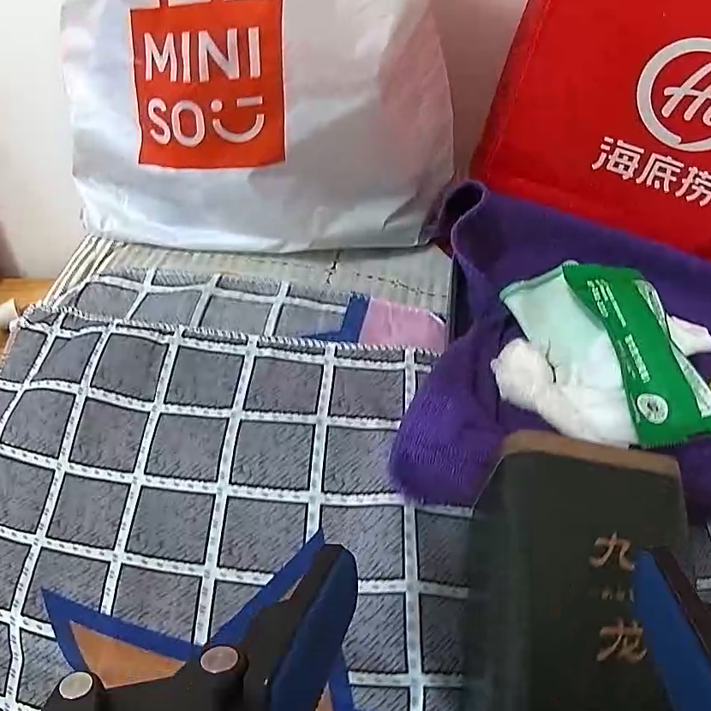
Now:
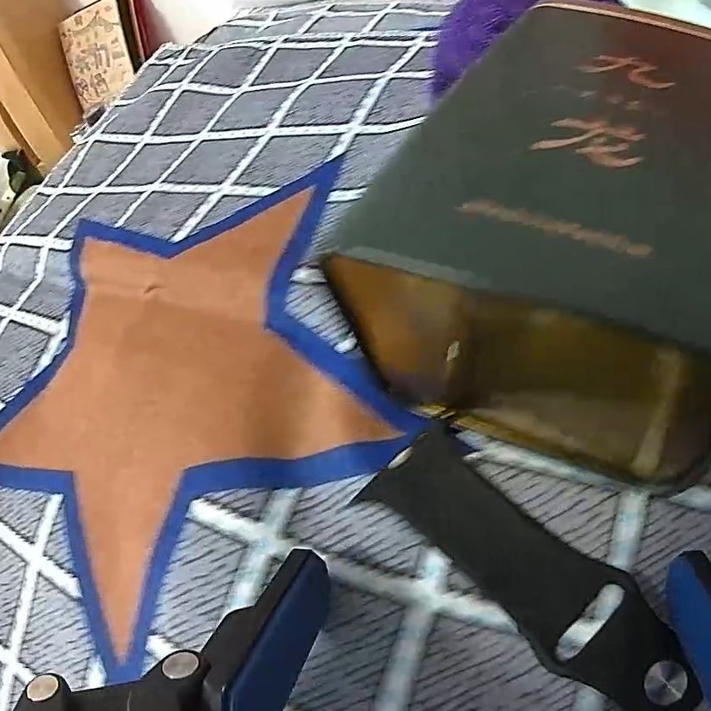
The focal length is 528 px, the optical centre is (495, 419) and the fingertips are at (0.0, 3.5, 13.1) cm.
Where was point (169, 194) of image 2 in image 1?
[147, 571]
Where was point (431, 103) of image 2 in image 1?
[390, 478]
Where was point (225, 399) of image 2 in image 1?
out of view
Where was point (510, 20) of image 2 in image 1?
[481, 433]
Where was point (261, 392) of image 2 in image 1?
out of view
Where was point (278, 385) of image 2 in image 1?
out of view
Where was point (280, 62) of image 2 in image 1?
[188, 370]
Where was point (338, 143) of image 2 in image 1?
[308, 517]
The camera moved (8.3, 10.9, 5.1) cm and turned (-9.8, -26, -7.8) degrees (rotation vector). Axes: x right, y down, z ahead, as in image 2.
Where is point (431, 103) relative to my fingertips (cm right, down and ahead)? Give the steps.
Same point in image 1: (390, 478)
Lens distortion: too large to triangulate
Depth by eye: about 17.5 cm
Right of the camera: about -2.5 cm
Down from the camera: about -12.1 cm
Offset = (right, down, depth) - fingertips = (-2.5, -12.1, 17.5) - (0.0, 3.5, 13.1) = (-2.5, -15.6, 4.4) cm
Would closing now pinch that exact spot? no
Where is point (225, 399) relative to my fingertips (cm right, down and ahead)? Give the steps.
Same point in image 1: out of view, so can't triangulate
Depth by eye: about 13.7 cm
Right of the camera: about -7.7 cm
Down from the camera: about -0.6 cm
Offset = (right, down, depth) - fingertips = (-7.7, -0.6, 13.7) - (0.0, 3.5, 13.1) = (-7.7, -4.1, 0.6) cm
Would closing now pinch that exact spot? no
